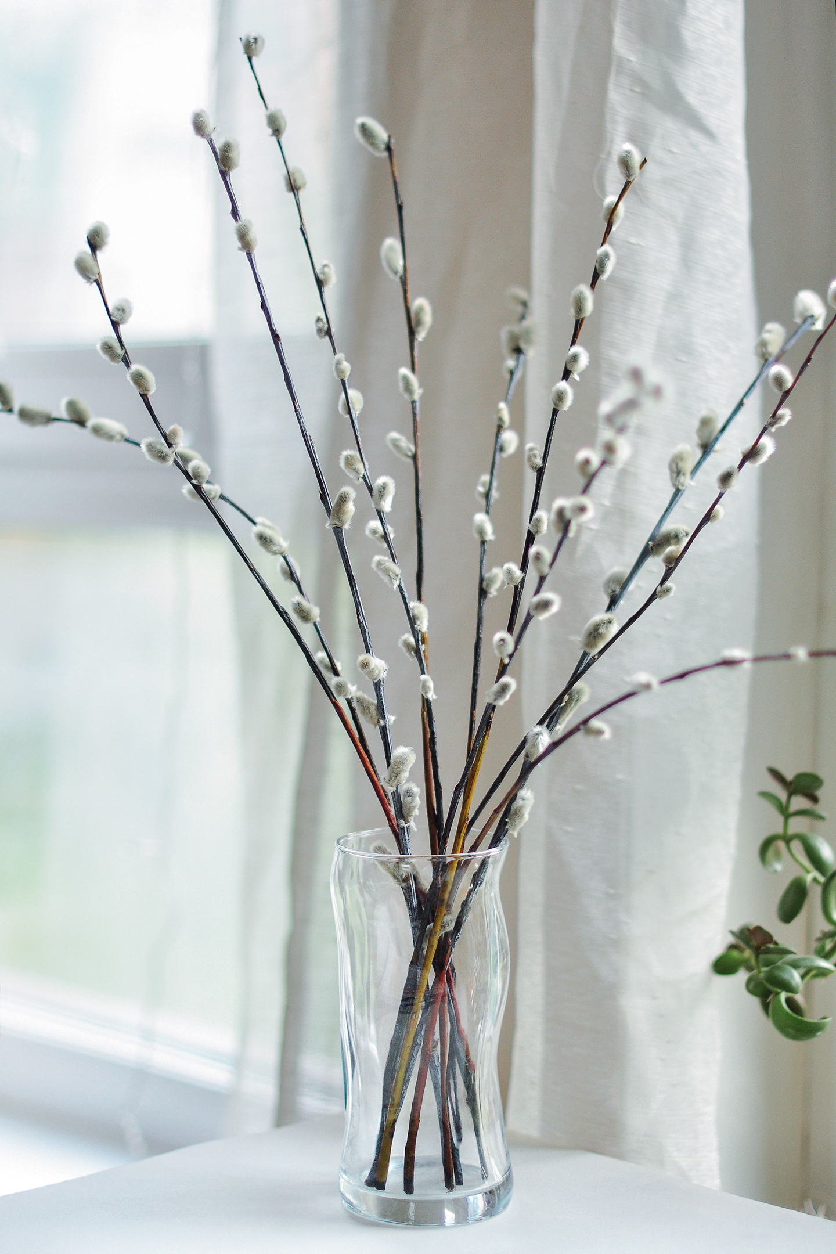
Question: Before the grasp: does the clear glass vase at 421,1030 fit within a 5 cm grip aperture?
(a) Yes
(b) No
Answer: (b) No

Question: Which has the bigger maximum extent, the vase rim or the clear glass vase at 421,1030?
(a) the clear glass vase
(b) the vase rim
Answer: (a) the clear glass vase

